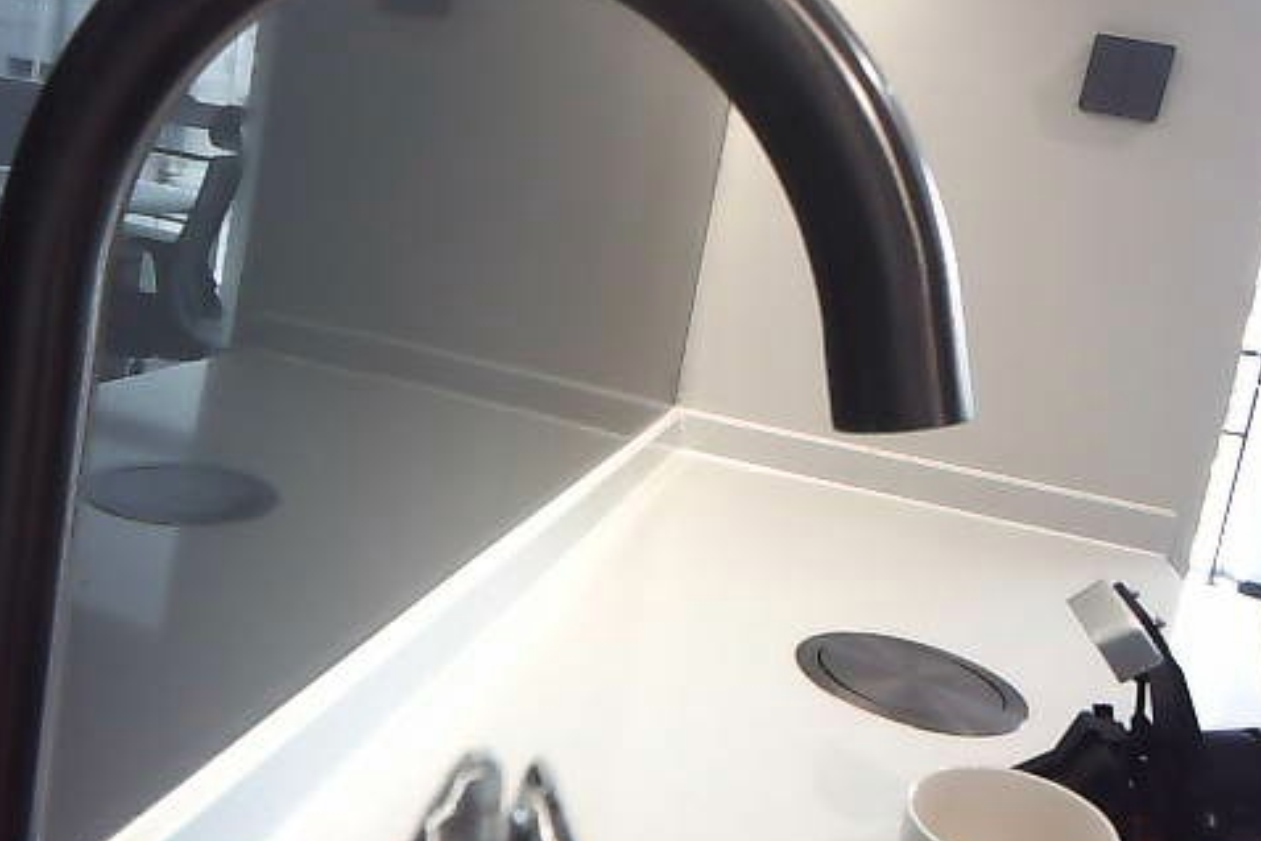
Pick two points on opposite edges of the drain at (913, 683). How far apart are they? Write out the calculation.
Real size ~ 16.1 cm
Endpoints: (801, 646), (1021, 719)
Size in pixels = sqrt((1021 - 801)**2 + (719 - 646)**2) = 232 px
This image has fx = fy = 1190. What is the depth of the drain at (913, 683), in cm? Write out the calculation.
Depth = focal length * real size / size in pixels = 1190 * 16.1 / 232 = 82.6 cm
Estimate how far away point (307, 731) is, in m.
0.587
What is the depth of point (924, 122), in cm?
132.6
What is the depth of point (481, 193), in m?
0.738
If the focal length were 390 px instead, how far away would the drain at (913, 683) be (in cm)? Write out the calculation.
Depth = focal length * real size / size in pixels = 390 * 16.1 / 232 = 27.1 cm
